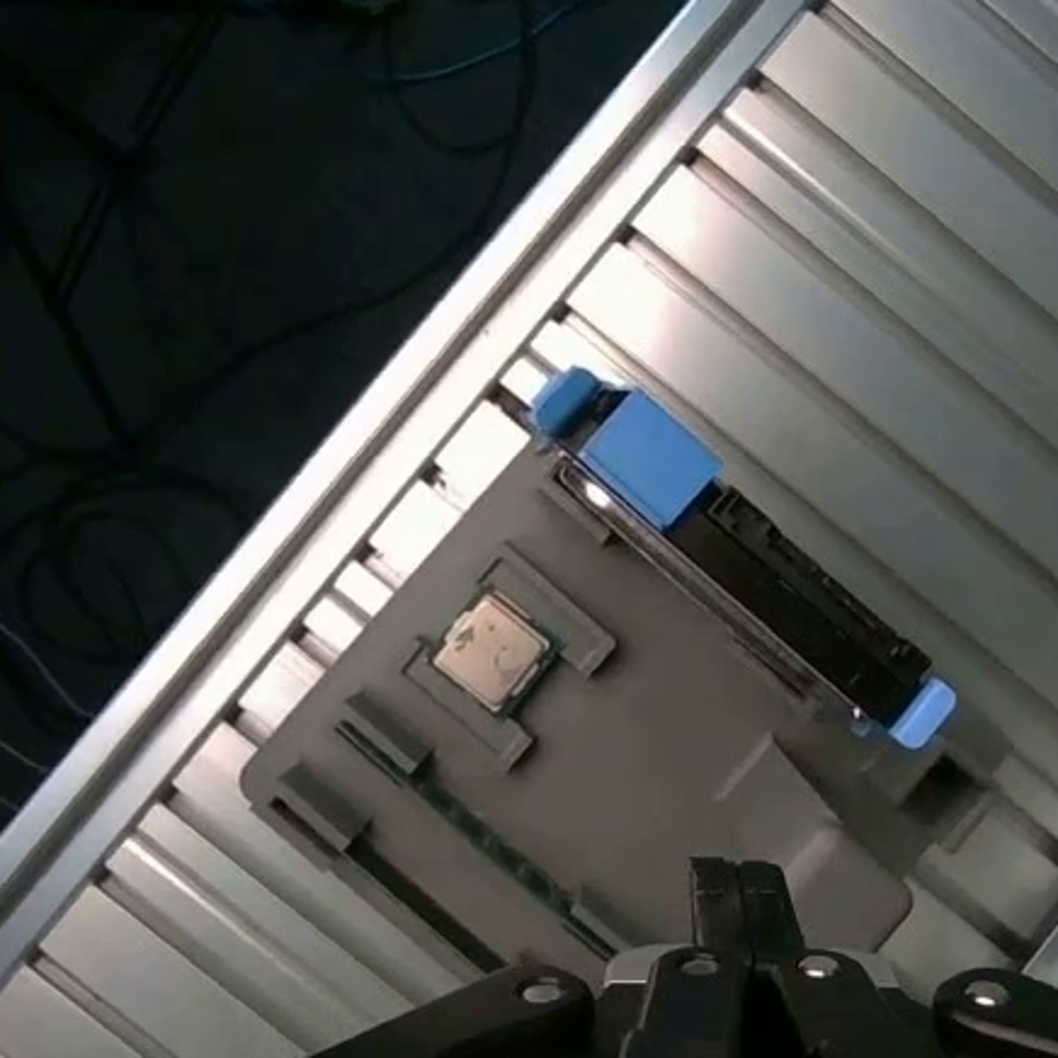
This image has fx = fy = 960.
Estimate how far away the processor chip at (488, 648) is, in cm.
35.4
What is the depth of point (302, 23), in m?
1.18
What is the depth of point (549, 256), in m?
0.37
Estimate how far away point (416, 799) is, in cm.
36.1
